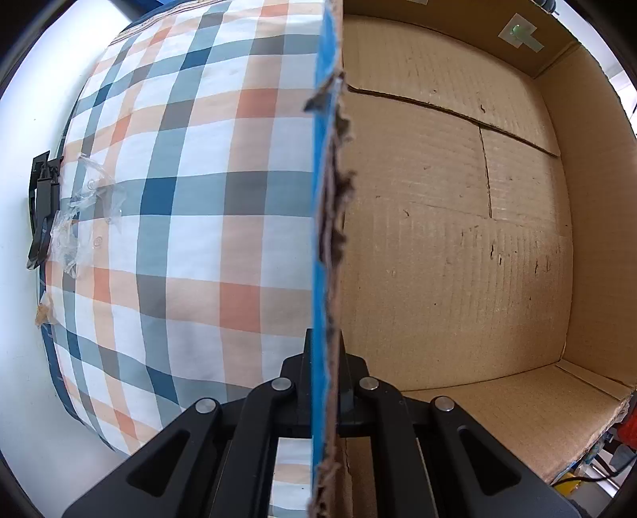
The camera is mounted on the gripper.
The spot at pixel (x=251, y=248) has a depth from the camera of 155 mm.
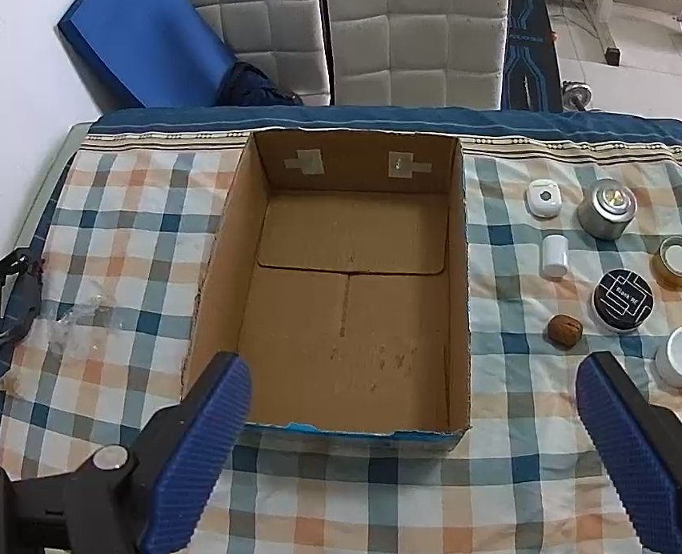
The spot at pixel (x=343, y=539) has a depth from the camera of 466 mm.
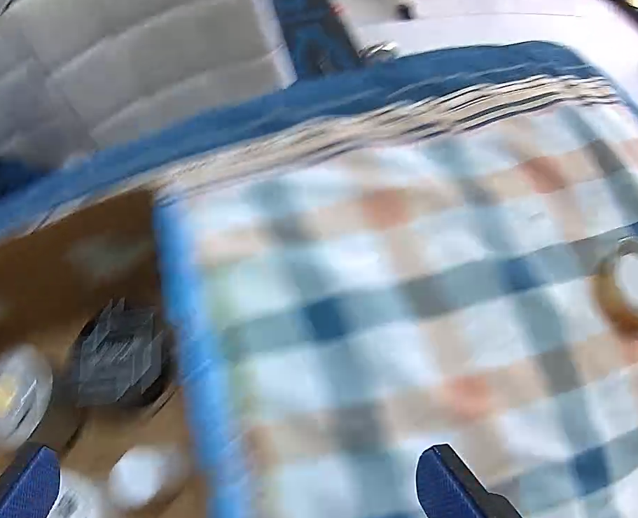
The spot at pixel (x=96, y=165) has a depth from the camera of 387 mm.
